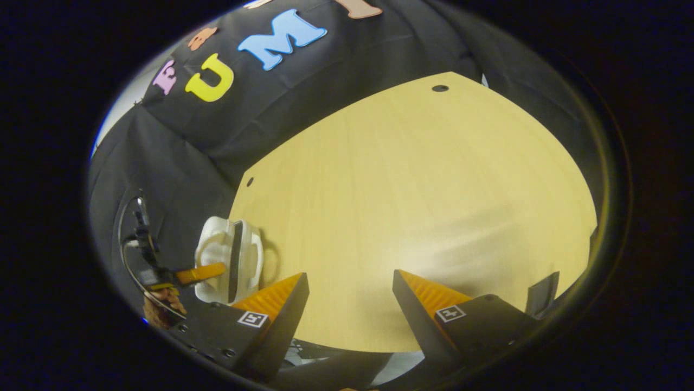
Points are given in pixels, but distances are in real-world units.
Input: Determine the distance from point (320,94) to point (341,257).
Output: ~66.6 cm.
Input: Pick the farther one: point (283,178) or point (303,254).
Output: Point (283,178).
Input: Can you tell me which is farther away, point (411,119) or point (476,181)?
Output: Point (411,119).
